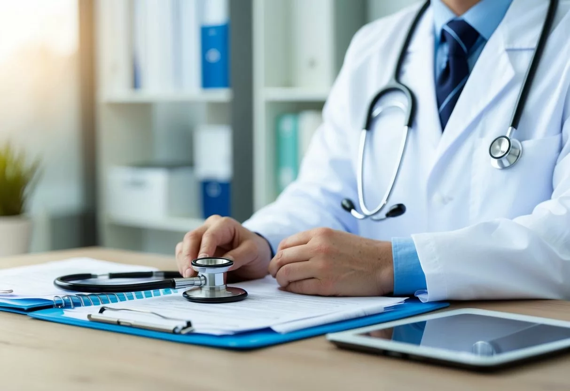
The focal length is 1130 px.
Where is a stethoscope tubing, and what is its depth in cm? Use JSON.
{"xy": [118, 287], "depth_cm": 88.8}
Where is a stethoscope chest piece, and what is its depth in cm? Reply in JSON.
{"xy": [213, 282], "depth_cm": 88.3}
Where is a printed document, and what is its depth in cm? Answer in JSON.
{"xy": [246, 310], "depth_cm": 82.5}
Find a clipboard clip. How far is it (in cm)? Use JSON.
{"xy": [141, 324], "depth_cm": 78.7}
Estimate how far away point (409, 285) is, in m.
0.908
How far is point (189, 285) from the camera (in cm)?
89.4
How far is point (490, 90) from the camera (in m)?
1.135
